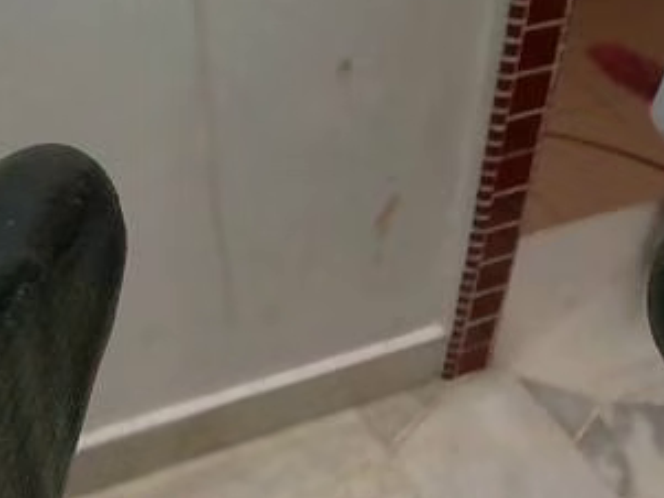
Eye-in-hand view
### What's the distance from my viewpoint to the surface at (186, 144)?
The surface at (186, 144) appears at a camera distance of 0.753 metres.

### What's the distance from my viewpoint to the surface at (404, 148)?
The surface at (404, 148) appears at a camera distance of 0.858 metres.

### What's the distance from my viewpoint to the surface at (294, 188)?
The surface at (294, 188) appears at a camera distance of 0.830 metres.

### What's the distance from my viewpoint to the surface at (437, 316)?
The surface at (437, 316) appears at a camera distance of 1.035 metres.

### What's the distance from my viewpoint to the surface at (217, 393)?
The surface at (217, 393) appears at a camera distance of 0.954 metres.

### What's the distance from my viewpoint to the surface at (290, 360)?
The surface at (290, 360) appears at a camera distance of 0.971 metres.

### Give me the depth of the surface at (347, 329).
Judging by eye, the surface at (347, 329) is 0.979 metres from the camera.

